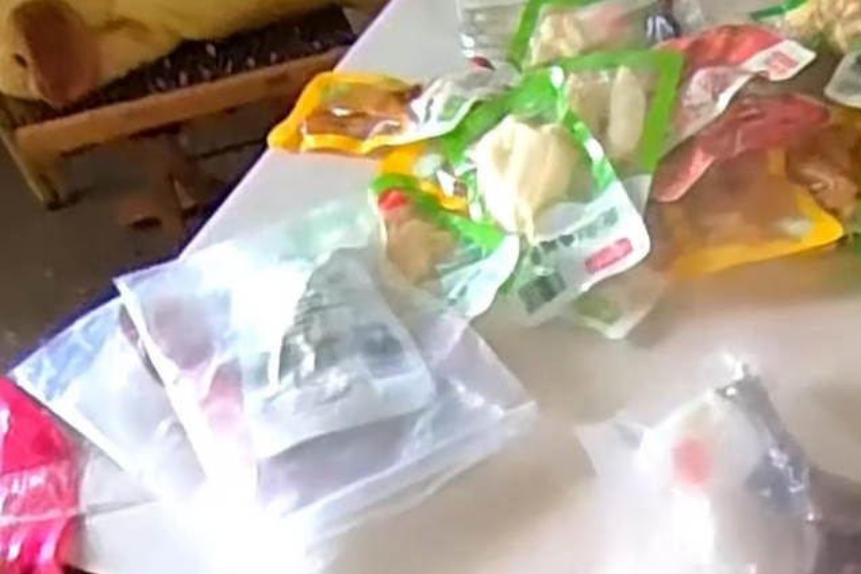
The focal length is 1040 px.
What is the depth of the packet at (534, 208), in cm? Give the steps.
Endpoints: (524, 74), (628, 270)
True span: about 11.9 cm
Apparent span = sqrt((628 - 524)^2 + (270 - 74)^2) = 222 px
Depth = focal length * true span / apparent span = 1040 * 11.9 / 222 = 55.7 cm
